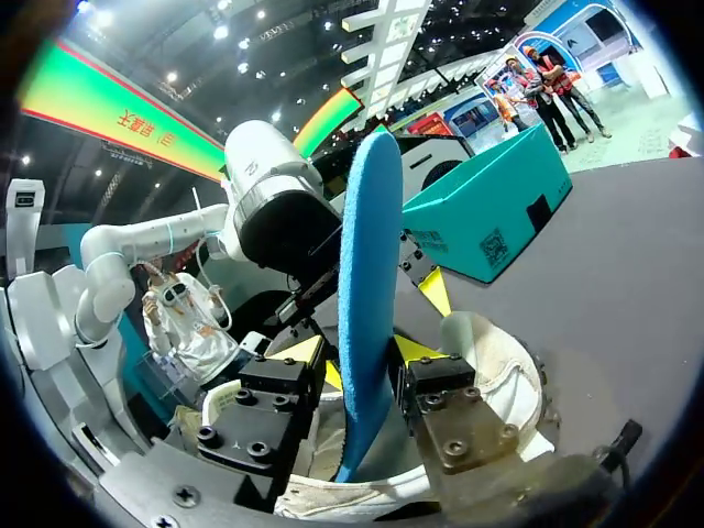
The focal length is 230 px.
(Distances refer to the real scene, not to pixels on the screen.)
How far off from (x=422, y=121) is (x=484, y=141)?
2.020 meters

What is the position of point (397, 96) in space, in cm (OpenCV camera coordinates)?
(131.2, -510.7, 627.3)

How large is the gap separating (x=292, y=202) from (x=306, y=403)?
122 millimetres

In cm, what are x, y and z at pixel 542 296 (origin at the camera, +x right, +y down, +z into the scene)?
(20.7, 4.8, 19.6)

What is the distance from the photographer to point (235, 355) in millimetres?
1248

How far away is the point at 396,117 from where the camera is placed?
655.6cm

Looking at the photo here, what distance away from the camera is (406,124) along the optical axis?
6.331 m

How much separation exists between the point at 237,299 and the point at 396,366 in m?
2.799

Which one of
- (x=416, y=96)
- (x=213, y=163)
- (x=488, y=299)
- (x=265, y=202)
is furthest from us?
(x=416, y=96)

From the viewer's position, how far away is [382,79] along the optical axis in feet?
19.324

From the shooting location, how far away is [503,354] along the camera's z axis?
86mm

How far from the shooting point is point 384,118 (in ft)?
21.741

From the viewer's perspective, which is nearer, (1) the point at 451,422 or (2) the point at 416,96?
(1) the point at 451,422

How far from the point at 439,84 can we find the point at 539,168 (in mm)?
8488

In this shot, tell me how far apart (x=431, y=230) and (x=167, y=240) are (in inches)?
24.27

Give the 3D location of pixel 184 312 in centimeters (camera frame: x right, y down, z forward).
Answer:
(-101.4, 35.0, 106.2)

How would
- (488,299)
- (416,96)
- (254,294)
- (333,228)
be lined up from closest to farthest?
(333,228) < (488,299) < (254,294) < (416,96)

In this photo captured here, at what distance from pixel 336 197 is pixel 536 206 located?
235.5 centimetres

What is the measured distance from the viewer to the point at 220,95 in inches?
159.32

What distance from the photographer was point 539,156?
0.284m

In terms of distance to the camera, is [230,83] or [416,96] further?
[416,96]

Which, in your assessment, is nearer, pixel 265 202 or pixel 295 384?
pixel 295 384

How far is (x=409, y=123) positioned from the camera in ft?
20.571
